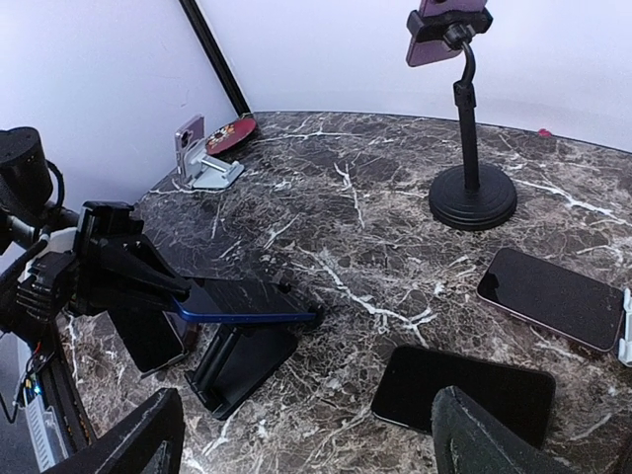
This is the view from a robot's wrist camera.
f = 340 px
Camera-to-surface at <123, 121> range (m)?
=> 0.720 m
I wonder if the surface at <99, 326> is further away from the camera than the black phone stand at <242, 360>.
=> yes
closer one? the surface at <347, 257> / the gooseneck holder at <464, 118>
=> the gooseneck holder at <464, 118>
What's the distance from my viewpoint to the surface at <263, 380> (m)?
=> 0.310 m
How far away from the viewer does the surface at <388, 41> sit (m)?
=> 0.521 m
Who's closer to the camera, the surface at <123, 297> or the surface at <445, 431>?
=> the surface at <445, 431>
